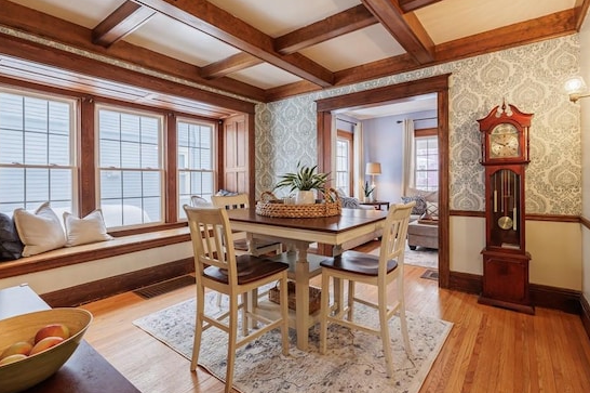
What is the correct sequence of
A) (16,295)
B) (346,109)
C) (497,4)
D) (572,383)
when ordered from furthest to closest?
(346,109)
(497,4)
(572,383)
(16,295)

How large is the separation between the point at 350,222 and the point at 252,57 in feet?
7.28

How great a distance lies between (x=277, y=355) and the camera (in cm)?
210

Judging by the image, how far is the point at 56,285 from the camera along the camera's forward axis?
9.55ft

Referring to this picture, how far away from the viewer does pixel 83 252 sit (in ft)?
9.95

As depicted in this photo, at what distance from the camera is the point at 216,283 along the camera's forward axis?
6.26 ft

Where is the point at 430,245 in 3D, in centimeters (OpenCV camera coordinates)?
(210, 74, 471)

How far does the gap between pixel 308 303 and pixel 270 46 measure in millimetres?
2401

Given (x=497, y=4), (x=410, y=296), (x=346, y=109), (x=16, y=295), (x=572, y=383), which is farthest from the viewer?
(x=346, y=109)

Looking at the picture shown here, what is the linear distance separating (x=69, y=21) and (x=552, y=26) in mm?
4270

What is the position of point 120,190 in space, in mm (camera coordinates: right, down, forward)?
(-2186, -88, 3949)

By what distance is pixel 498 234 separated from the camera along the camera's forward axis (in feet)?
9.51

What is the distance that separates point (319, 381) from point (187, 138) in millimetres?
3817

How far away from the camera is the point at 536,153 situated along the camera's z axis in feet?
9.04

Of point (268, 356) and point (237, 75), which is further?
point (237, 75)

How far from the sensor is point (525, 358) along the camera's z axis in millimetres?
1989

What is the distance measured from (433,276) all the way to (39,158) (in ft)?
15.0

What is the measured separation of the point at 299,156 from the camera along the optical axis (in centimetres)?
449

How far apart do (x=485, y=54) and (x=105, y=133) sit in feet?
14.1

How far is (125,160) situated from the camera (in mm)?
3982

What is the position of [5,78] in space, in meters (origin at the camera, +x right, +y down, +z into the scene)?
(-2.78, -1.14, 3.03)

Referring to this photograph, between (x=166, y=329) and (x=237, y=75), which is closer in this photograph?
(x=166, y=329)

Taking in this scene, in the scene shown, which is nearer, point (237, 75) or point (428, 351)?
point (428, 351)
